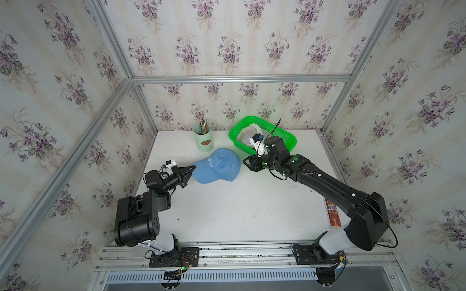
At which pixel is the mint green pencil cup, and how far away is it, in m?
(205, 142), 1.034 m
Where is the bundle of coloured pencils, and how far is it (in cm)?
(203, 123), 102.5 cm
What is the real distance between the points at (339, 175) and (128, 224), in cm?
106.0
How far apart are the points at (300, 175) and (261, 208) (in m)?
0.40
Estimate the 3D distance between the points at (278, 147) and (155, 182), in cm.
47.5
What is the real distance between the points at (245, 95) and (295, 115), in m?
0.38
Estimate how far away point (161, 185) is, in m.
0.72
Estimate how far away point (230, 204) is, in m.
0.90
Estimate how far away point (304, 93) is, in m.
1.08
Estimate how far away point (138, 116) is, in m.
1.06
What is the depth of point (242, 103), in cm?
110.9
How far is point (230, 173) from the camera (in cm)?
85.9
